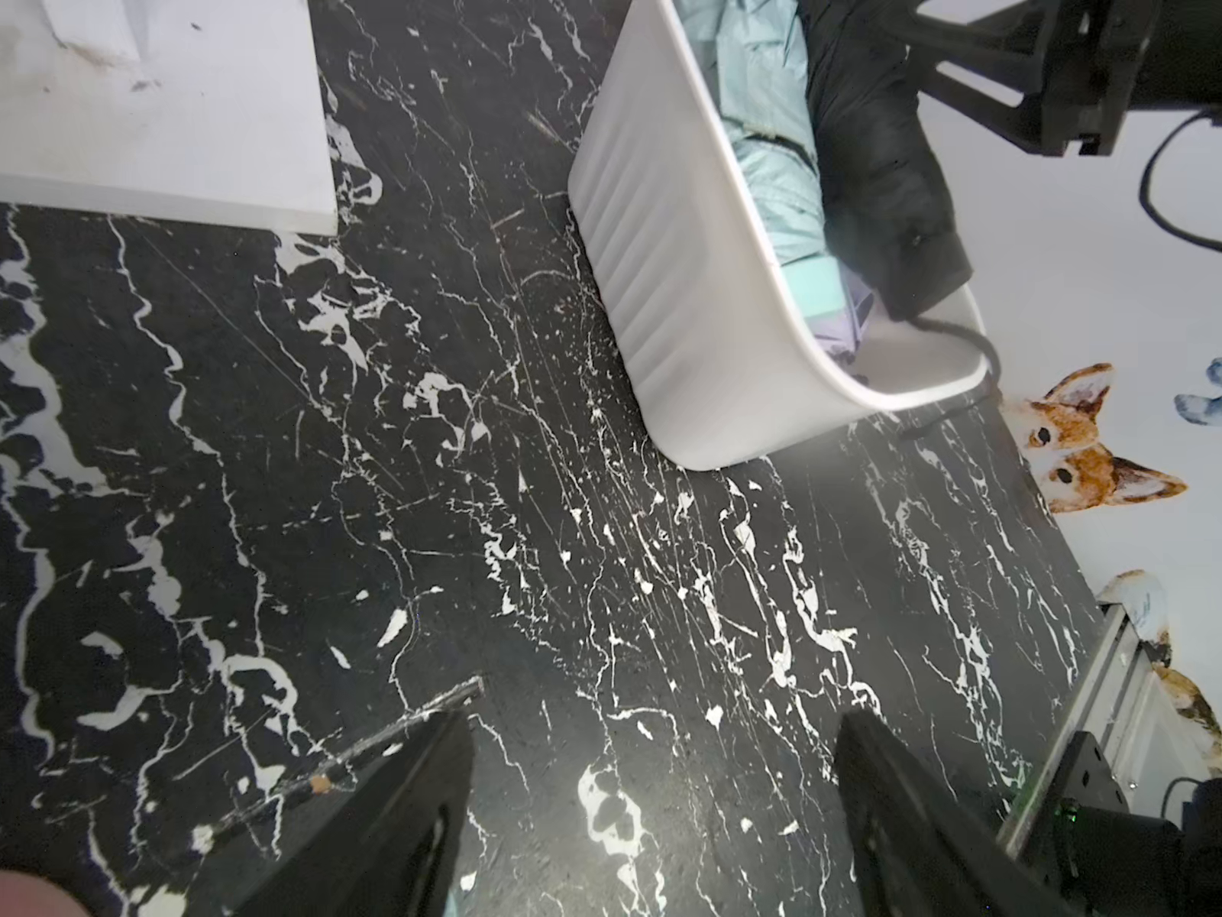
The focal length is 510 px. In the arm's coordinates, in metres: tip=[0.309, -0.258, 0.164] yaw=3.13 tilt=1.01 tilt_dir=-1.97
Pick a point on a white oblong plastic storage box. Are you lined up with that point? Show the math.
White oblong plastic storage box: at (737, 383)
Going straight down, the gripper lands at: (470, 717)
Offset right in the picture ≈ 0.079 m
Offset up in the picture ≈ 0.128 m
Picture right, in the arm's axes = (cos(yaw), sin(yaw)) = (cos(3.13), sin(3.13)) = (-1.000, 0.012)
Picture up, in the arm's axes = (-sin(yaw), cos(yaw)) = (-0.012, -1.000)
Move = offset right × picture right + offset up × picture up = 0.079 × (-1.000, 0.012) + 0.128 × (-0.012, -1.000) = (-0.081, -0.127) m
Target = tip + move = (0.309, -0.258) + (-0.081, -0.127) = (0.228, -0.385) m
Length of the move = √((-0.081)² + (-0.127)²) = 0.151 m
Lined up (within 0.02 m)? 0.151 ≥ 0.02, so no
